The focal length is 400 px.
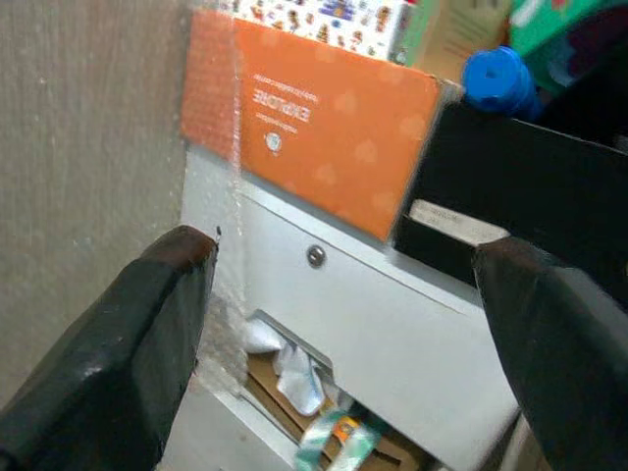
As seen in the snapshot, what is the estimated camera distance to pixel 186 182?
0.439 meters

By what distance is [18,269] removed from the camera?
33.7cm

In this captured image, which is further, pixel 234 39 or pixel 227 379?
pixel 227 379

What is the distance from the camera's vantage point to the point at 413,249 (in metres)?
0.318

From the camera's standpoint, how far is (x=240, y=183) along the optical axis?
397mm

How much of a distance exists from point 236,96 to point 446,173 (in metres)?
0.205

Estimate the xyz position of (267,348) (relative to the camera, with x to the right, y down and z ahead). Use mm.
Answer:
(-55, 134, 463)

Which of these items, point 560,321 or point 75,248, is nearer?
point 560,321

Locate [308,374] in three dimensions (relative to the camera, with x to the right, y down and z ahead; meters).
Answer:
(-0.006, 0.159, 0.449)

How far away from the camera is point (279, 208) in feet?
1.273

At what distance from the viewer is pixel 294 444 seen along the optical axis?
48.3cm

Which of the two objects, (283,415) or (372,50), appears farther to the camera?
(283,415)

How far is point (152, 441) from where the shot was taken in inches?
2.63

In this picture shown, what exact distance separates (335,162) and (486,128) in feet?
0.404

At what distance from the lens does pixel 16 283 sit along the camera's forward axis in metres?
0.339

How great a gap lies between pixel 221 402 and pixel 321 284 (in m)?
0.245

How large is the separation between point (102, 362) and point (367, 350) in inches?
13.96

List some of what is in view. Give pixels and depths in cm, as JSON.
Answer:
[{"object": "orange box", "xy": [324, 137], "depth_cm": 33.9}]
